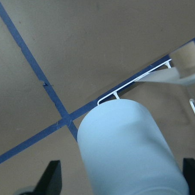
The alignment correction needed for the IKEA cup at pixel [130, 156] in the gripper frame is 0.4 cm to the right and 2.1 cm up.
